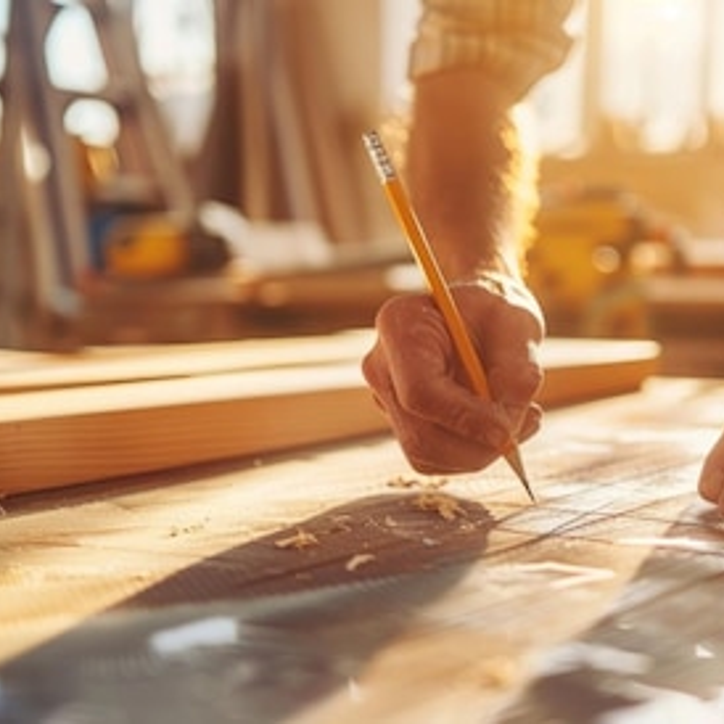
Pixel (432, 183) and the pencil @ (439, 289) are 8.3 in apart.
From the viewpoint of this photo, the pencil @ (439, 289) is 34.0 in away.
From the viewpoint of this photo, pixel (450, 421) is 33.8 in away.
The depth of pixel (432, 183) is 41.9 in.
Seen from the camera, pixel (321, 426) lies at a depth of 41.3 in.
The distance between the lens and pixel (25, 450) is 34.8 in.
